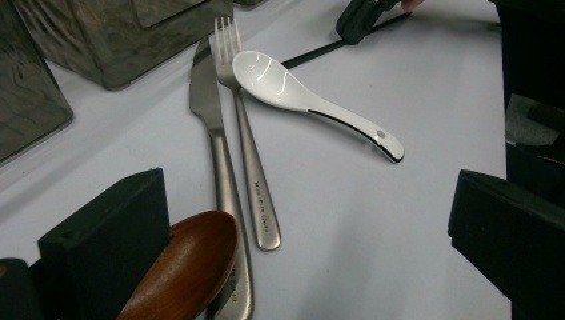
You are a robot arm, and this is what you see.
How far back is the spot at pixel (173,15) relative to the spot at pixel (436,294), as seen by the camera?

Approx. 82 millimetres

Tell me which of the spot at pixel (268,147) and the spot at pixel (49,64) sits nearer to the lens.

The spot at pixel (268,147)

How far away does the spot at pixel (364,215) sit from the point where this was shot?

Approx. 161 millimetres

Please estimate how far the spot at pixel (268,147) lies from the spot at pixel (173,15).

Approx. 130 millimetres

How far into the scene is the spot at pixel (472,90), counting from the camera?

Approx. 260 millimetres

